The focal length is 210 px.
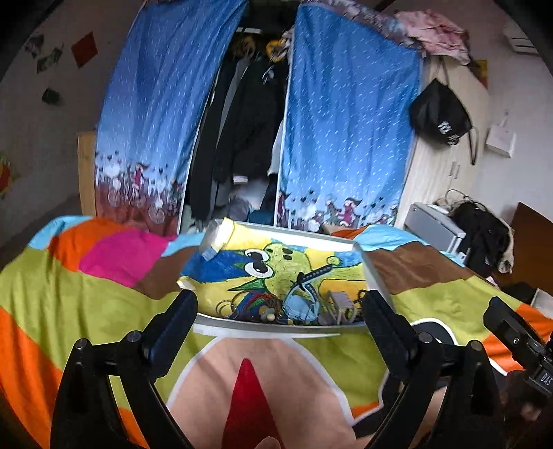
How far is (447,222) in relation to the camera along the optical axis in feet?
2.587

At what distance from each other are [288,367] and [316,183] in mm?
835

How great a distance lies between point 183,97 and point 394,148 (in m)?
0.987

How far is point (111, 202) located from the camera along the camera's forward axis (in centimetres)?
88.6

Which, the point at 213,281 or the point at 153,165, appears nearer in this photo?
the point at 213,281

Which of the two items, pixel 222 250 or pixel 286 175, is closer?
pixel 222 250

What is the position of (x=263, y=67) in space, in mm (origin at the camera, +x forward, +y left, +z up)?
(764, 64, 770)

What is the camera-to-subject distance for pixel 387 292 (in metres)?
0.363

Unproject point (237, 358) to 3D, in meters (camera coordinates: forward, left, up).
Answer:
(0.251, 0.055, -0.173)

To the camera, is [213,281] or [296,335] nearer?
[296,335]

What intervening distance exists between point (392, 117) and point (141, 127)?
119.8 cm

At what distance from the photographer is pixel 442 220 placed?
2.640 ft

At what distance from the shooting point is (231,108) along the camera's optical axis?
0.785m

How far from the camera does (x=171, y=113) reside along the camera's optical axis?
29.22 inches

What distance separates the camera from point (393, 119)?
31.25 inches

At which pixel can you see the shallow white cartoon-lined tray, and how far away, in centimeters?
(272, 326), 26.6 centimeters

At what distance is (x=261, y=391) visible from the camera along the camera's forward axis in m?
0.227

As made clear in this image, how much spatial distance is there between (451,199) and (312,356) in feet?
4.120
